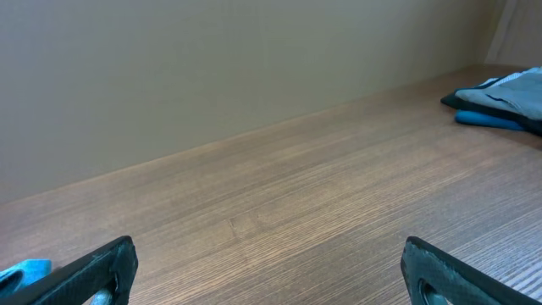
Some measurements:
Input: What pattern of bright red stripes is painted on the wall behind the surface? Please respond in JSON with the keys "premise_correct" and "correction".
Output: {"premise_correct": false, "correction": "The wall has no bright red stripes; it is plain and greyish."}
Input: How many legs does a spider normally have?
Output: A spider normally has eight legs.
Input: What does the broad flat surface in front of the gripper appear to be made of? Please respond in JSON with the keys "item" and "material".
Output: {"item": "broad flat surface", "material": "wood or a wood-effect laminate"}
Input: How much more distant from the viewpoint is the point at 469,37 than the plain wall at 211,58, in centimeters?
Output: 26.9
Input: Work out how far the point at 332,107 is from the camera's viewpoint. Measure in centimeters.
Output: 71.5
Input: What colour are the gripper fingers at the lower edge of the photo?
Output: Black or dark grey
